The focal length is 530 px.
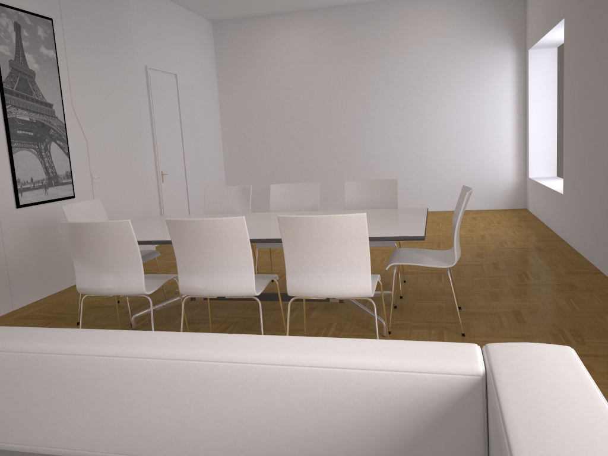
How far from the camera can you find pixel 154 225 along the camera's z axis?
165 inches

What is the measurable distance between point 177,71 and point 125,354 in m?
7.41

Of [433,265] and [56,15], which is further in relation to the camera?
[56,15]

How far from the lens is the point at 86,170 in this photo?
5.63 metres

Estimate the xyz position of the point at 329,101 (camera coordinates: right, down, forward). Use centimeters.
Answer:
(44, -199, 904)

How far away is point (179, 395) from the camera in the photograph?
1.17m

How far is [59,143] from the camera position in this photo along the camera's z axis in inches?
205

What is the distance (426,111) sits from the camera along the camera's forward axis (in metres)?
8.68

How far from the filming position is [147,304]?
179 inches

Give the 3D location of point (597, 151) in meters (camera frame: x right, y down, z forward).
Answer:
(2.62, -0.58, 4.70)

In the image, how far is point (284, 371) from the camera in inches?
43.9

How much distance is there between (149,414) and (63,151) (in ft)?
15.4

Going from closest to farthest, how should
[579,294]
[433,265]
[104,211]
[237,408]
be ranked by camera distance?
[237,408] → [433,265] → [579,294] → [104,211]

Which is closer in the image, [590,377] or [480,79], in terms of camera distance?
[590,377]

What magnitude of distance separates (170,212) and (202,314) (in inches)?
149

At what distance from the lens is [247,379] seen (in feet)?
3.71

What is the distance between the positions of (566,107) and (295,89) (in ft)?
15.3

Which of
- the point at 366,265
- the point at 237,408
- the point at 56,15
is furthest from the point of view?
the point at 56,15

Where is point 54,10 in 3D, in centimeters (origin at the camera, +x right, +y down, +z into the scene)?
(-247, -205, 523)

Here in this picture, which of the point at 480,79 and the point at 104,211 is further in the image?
the point at 480,79

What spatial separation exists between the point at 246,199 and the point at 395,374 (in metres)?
4.00

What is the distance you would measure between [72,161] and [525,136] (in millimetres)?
6652

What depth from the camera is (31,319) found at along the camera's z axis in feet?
14.2
